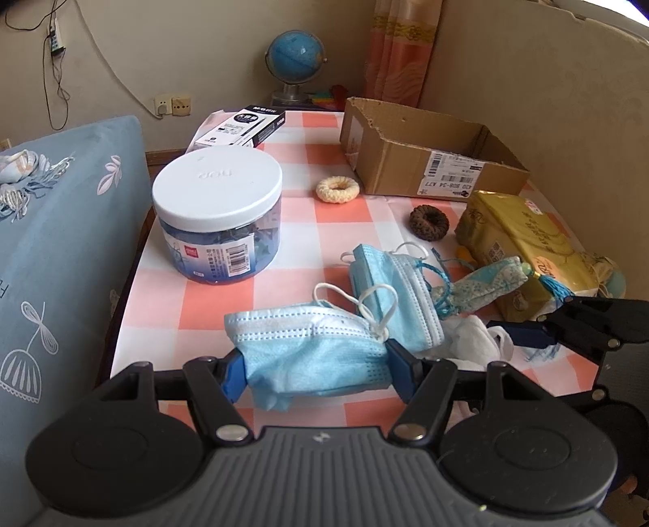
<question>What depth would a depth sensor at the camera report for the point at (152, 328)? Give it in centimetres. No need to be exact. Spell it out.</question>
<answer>Nineteen centimetres.</answer>
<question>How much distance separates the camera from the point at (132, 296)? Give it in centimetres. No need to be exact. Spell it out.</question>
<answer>Twenty-one centimetres.</answer>
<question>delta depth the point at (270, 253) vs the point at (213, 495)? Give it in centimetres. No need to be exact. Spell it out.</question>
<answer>Twenty centimetres.</answer>
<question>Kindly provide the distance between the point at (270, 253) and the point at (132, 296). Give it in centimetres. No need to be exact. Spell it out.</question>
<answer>Twelve centimetres.</answer>
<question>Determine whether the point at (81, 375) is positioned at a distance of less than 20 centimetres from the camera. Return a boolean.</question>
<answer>False</answer>
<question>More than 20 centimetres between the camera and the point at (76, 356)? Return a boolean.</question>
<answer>True</answer>
